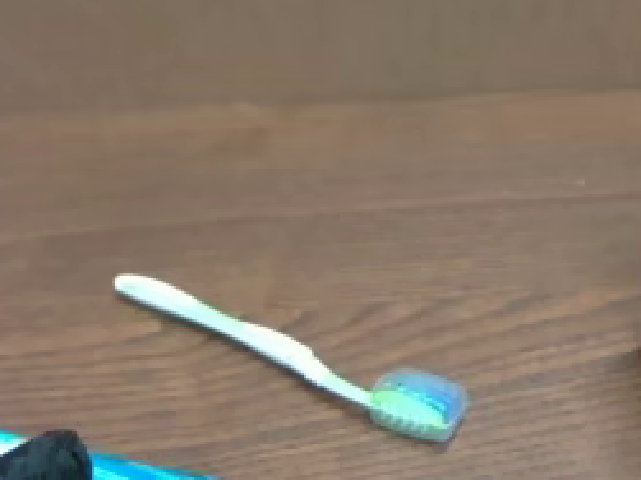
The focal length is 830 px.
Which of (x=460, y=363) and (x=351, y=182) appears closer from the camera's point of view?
(x=460, y=363)

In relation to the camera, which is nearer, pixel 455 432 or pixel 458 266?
pixel 455 432

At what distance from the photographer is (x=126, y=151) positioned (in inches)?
22.52

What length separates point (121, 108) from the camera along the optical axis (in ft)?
2.060

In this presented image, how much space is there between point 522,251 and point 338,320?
0.107 meters

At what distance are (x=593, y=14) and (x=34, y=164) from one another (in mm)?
388

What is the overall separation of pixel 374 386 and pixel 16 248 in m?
0.229

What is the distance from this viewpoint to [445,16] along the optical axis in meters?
0.580

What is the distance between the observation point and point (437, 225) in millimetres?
465

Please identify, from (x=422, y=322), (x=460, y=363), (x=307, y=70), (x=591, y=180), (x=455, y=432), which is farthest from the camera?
(x=307, y=70)

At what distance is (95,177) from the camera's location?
544 millimetres

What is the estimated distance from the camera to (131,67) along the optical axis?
2.006 feet

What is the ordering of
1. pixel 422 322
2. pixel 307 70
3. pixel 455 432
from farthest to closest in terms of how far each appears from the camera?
pixel 307 70 > pixel 422 322 > pixel 455 432

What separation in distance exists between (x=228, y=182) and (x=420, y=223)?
0.126 m

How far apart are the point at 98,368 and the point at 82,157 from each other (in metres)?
0.215

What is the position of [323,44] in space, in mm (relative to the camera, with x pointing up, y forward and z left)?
(139, 596, -3)

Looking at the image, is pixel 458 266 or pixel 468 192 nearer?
pixel 458 266

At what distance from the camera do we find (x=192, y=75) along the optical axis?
0.612 metres

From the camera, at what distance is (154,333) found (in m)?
0.408

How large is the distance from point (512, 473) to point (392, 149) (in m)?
0.277

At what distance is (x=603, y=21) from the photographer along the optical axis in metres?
0.576

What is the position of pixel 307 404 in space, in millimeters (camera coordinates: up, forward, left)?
(-67, 357, 3)

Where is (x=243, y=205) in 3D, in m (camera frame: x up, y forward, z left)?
(0.021, 0.499, 0.041)
